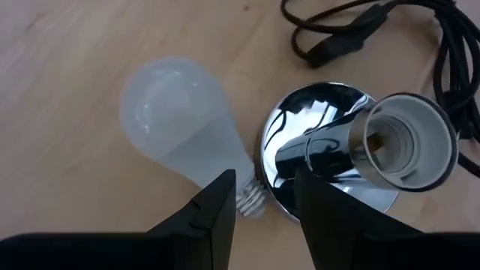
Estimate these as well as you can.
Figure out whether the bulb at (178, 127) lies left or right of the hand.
left

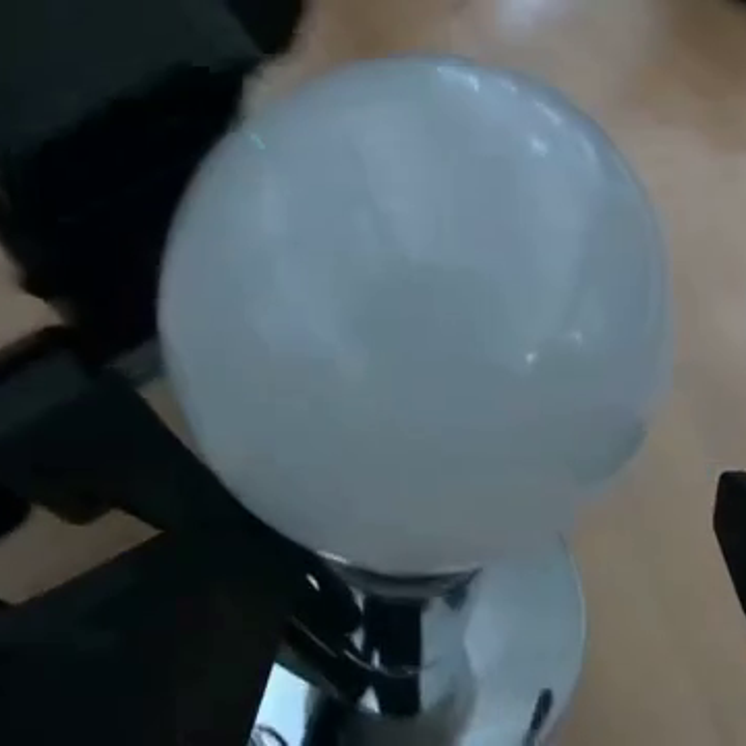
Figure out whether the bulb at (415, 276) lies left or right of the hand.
left

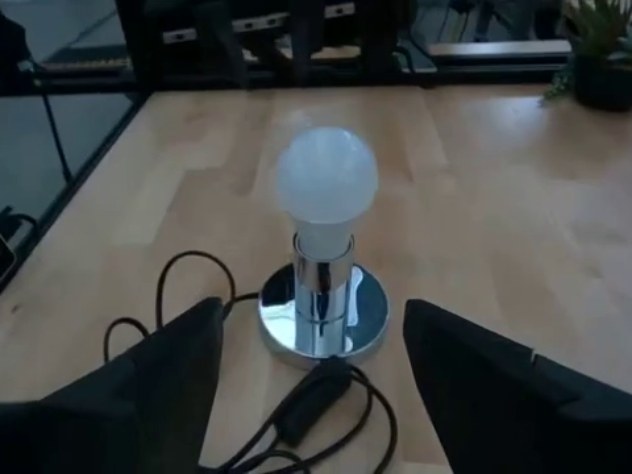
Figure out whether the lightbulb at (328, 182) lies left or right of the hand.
right

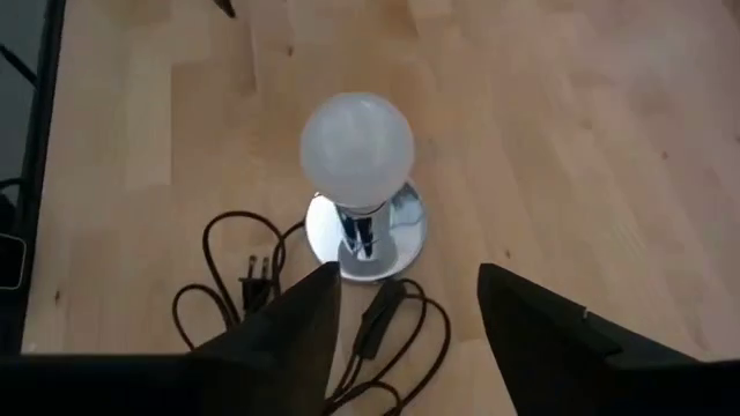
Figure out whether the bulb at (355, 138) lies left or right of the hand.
left

